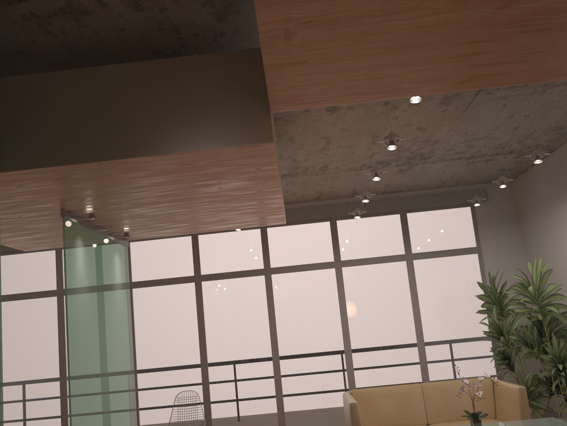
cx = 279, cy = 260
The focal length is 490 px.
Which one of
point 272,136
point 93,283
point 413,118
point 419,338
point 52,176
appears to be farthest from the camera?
point 419,338

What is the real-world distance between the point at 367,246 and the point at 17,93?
5112mm

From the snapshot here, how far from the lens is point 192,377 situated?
6.91 m

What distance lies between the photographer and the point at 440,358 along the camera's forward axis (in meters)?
6.79

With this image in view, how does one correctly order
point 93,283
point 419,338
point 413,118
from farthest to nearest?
point 419,338, point 413,118, point 93,283

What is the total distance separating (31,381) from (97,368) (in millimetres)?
3878

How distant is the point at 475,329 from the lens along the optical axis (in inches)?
269

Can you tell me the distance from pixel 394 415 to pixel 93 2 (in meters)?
4.81

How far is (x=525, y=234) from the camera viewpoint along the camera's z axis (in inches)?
270

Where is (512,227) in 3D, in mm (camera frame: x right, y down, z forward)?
(3330, -478, 6999)

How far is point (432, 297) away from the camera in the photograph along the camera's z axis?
691 centimetres

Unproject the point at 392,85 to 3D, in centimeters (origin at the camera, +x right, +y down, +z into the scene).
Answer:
(59, -91, 255)

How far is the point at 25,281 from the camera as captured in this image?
7.21 meters

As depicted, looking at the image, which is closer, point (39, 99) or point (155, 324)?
point (39, 99)

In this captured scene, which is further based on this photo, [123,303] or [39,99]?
[123,303]

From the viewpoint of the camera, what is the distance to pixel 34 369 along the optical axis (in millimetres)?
7030

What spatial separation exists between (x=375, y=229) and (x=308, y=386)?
2430 mm

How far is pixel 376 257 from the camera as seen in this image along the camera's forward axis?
23.0 feet

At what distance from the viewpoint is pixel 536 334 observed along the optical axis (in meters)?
5.36

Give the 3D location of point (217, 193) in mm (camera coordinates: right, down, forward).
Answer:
(-458, -491, 3575)

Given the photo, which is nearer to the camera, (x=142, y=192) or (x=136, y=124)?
(x=136, y=124)

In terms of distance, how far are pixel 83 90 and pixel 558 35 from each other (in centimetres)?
247

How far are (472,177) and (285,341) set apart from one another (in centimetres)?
343
